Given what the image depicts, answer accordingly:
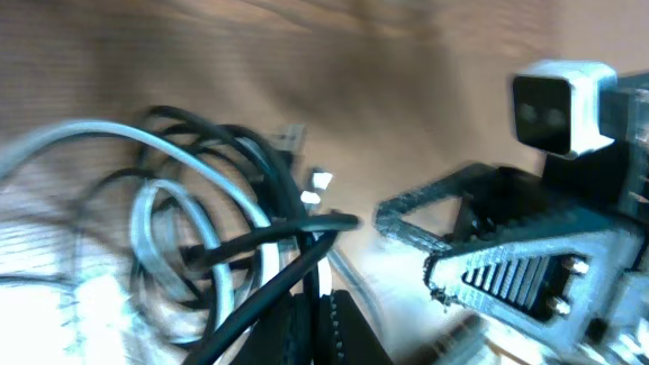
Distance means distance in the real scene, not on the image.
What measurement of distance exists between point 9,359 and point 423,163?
1.332ft

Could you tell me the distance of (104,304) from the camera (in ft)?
0.721

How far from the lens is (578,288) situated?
15.6cm

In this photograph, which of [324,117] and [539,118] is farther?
[324,117]

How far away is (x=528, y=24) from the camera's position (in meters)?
0.638

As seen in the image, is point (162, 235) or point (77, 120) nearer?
point (77, 120)

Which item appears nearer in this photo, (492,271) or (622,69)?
(492,271)

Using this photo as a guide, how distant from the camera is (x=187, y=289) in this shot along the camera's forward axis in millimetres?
249

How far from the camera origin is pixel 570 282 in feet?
0.512

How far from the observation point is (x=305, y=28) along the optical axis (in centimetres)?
30.7

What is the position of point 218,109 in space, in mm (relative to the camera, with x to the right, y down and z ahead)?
(-76, -52, 260)

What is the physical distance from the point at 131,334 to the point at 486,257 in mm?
219

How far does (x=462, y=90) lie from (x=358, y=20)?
219 mm

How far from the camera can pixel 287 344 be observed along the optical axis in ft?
0.225

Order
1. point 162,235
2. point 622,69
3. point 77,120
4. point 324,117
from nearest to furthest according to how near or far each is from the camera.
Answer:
1. point 77,120
2. point 162,235
3. point 324,117
4. point 622,69

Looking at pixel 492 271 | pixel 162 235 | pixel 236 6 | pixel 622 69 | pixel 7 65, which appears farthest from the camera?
pixel 622 69

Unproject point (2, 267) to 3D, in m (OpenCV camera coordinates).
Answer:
(-0.169, 0.045, 0.185)

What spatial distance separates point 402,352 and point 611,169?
353 mm

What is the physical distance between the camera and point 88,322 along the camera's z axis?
21.4cm

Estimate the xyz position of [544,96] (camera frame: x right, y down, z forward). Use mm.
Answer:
(107, -42, 180)

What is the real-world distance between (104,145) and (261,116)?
11.3 cm

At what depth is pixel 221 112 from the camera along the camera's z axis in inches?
10.28
